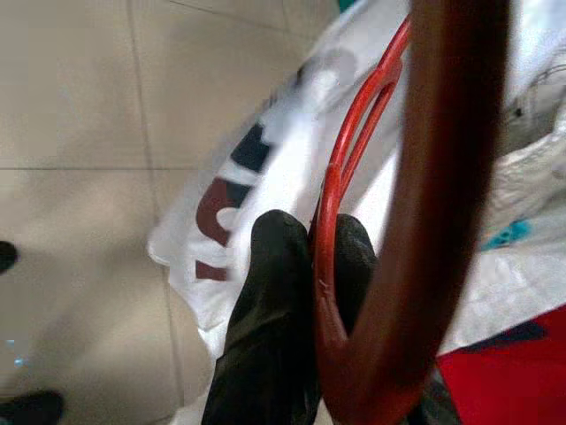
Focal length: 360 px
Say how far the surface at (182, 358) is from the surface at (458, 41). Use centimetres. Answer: ~81.7 cm.
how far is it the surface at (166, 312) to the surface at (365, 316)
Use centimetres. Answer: ~77.3 cm.
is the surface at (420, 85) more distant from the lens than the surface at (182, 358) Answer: No.
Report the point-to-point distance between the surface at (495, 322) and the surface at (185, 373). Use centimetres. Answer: ~64.7 cm.
